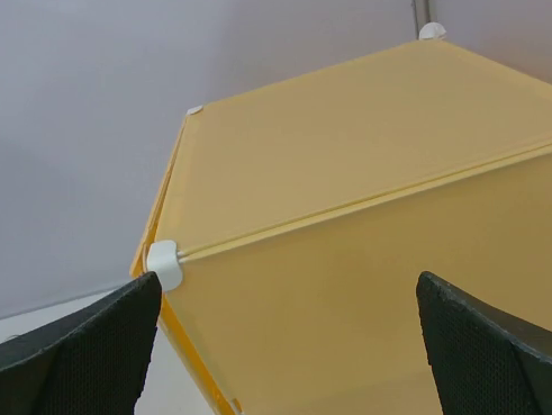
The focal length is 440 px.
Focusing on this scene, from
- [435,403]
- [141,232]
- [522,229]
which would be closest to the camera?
[522,229]

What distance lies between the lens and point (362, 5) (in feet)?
2.35

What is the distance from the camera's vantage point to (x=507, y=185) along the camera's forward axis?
29.9cm

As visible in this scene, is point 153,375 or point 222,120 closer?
point 222,120

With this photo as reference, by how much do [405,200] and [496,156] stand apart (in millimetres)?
71

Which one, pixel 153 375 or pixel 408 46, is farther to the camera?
pixel 153 375

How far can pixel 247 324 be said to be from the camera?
1.118 ft

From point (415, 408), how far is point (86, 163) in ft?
2.31

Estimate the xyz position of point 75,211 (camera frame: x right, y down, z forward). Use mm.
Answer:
(-400, 9, 887)

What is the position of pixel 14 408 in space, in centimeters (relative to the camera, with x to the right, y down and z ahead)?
(-4.3, 3.3, 7.1)

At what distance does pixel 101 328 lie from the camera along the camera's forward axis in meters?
0.10

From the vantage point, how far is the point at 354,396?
400 mm

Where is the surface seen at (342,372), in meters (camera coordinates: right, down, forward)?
(0.059, 0.146, 0.382)

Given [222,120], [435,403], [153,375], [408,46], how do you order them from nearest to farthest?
[435,403], [222,120], [408,46], [153,375]

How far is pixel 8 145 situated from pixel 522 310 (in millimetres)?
855

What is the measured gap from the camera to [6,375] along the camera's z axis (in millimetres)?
70

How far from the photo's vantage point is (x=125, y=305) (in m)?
0.12

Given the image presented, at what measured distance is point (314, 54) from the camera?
752mm

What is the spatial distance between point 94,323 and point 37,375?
23 mm

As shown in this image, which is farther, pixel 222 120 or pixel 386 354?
pixel 222 120

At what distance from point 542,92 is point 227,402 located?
0.38 metres

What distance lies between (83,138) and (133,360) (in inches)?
30.50

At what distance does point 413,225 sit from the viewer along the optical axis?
309mm
